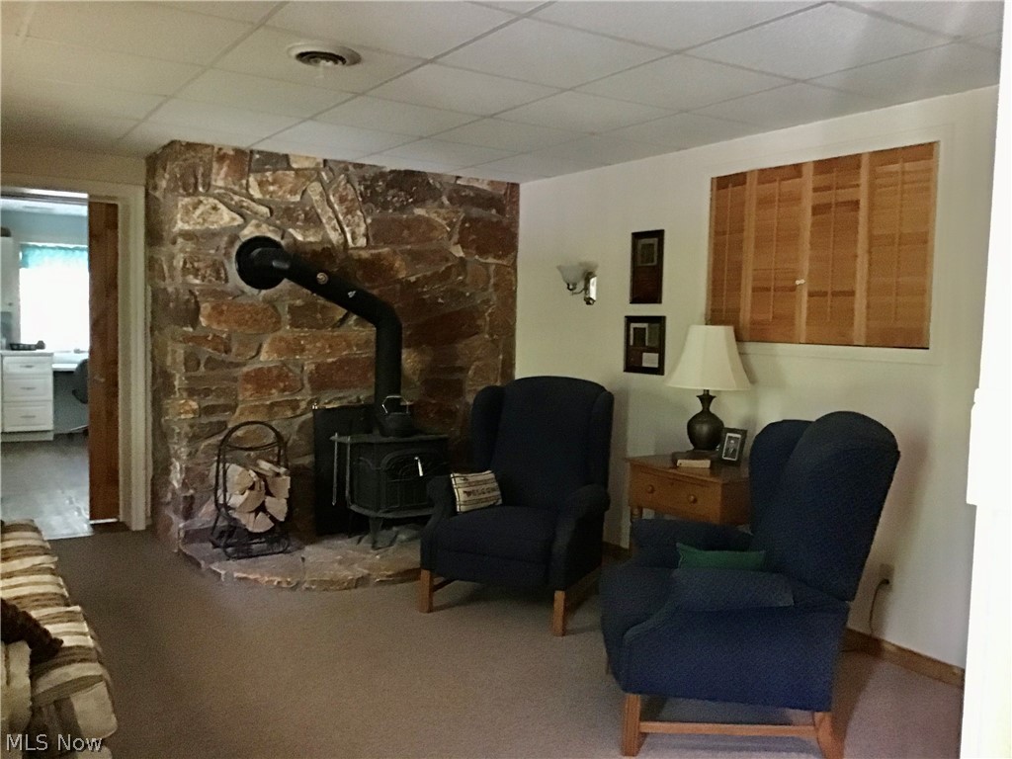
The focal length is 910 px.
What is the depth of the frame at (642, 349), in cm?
493.3
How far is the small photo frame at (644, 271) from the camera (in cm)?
491.0
